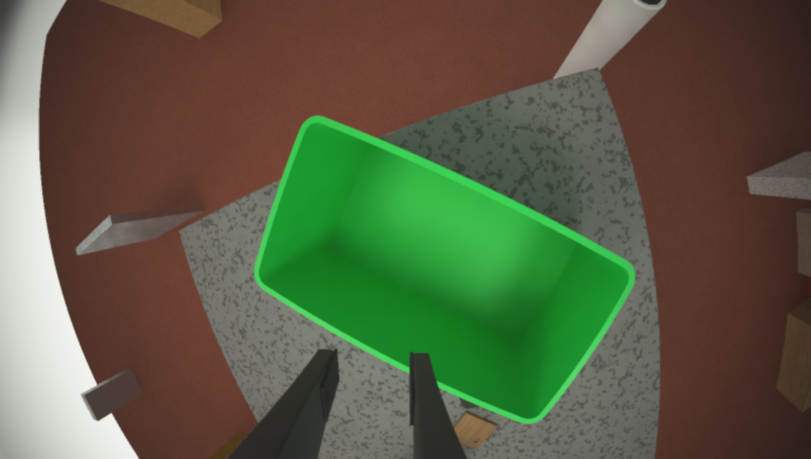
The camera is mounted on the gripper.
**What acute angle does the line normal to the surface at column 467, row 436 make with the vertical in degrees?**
0

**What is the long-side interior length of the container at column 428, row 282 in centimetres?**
33.7

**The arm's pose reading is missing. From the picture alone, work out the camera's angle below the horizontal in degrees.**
75

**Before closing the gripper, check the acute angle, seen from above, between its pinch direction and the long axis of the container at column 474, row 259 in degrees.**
23

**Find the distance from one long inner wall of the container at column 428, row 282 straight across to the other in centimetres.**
18.2

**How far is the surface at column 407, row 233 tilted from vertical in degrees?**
90

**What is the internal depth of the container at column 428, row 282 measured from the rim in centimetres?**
19.1

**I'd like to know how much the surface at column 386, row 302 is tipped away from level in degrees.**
90

